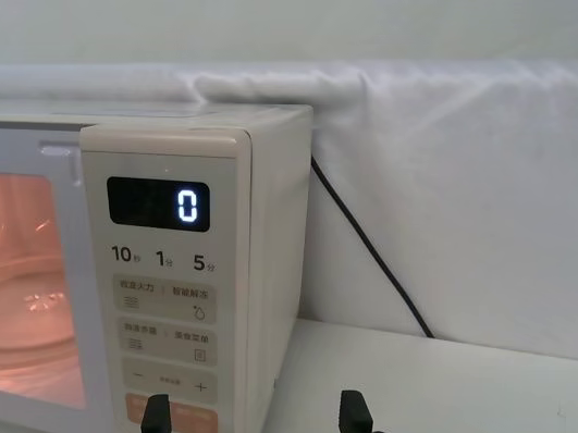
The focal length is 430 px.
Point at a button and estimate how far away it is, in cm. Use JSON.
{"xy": [195, 385], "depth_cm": 24.1}
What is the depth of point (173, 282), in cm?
22.0
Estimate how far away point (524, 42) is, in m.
0.46
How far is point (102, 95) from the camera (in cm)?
50.5
